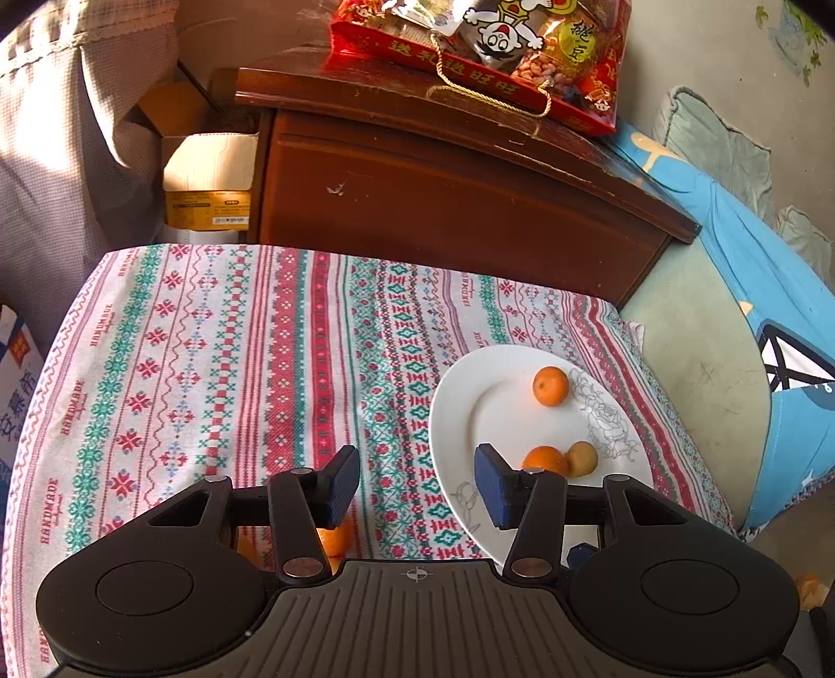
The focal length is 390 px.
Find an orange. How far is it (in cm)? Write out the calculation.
Position in the image: (552, 387)
Opposite edges: (551, 366), (551, 406)
Size in the image = 406 - 366 = 40 px
True size ~ 3.2 cm
Depth = focal length * true size / size in the image = 390 * 3.2 / 40 = 31.2 cm
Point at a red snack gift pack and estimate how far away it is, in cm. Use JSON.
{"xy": [561, 50], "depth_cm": 35.3}
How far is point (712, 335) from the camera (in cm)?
34.1
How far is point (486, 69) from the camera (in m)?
0.379
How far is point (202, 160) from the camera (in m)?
0.357
